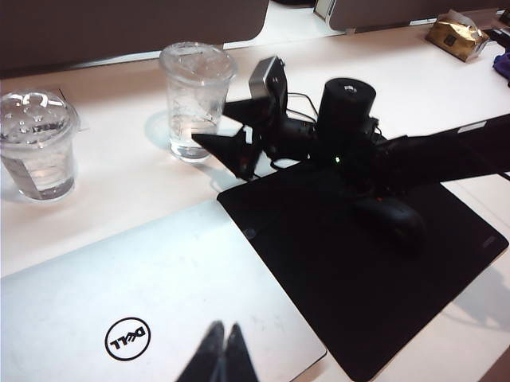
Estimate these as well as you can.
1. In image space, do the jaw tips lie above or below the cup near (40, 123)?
In the photo, the jaw tips are below the cup near (40, 123).
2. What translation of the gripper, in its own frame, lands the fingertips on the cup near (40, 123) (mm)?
Measured from the fingertips in the gripper's own frame, the cup near (40, 123) lies 224 mm to the left, 42 mm down and 298 mm forward.
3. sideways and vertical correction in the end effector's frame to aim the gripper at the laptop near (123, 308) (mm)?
The sideways and vertical offset from the gripper's axis to the laptop near (123, 308) is 130 mm to the left and 195 mm down.
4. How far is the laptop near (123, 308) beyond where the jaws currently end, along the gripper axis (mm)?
Looks like 192 mm.
